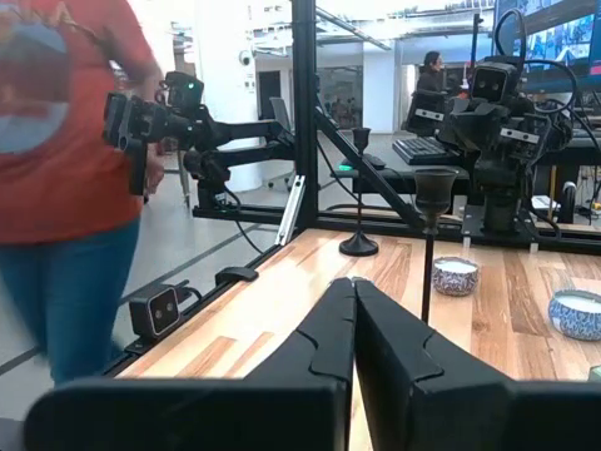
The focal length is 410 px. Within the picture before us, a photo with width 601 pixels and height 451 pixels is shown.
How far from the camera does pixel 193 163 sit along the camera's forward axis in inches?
35.94

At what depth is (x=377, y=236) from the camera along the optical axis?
0.792m

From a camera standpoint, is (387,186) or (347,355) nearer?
(347,355)

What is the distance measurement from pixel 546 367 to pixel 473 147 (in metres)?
0.317

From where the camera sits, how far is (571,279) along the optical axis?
57.1cm

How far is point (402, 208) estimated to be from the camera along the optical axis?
763 mm

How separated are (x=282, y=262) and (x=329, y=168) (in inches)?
10.13

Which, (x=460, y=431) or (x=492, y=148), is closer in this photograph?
(x=460, y=431)

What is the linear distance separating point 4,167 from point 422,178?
2.692ft

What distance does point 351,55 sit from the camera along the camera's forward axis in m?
4.281

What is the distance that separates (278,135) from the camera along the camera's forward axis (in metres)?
0.889

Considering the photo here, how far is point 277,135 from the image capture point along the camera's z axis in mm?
890

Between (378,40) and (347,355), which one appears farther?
(378,40)

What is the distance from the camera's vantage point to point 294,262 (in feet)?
2.202

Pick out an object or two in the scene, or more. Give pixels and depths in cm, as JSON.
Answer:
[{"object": "blurred person", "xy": [51, 176], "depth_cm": 81.1}]

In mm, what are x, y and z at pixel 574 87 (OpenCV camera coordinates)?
(663, -335, 956)

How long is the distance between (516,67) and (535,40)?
69.8 cm

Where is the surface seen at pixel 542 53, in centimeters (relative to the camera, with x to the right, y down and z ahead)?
(67.8, -48.2, 110.9)
